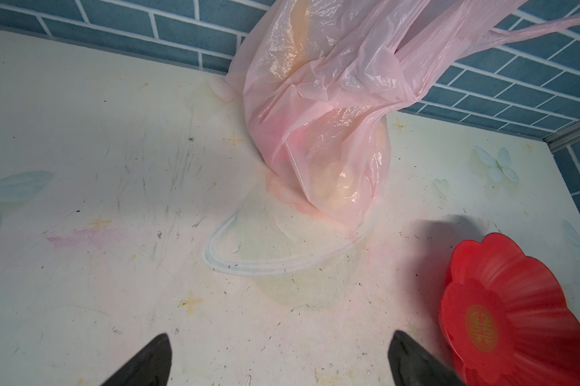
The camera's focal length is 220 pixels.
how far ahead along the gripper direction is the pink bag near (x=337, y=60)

215 millimetres.

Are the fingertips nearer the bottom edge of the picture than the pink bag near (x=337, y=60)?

Yes.

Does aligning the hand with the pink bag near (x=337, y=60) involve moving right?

Yes.

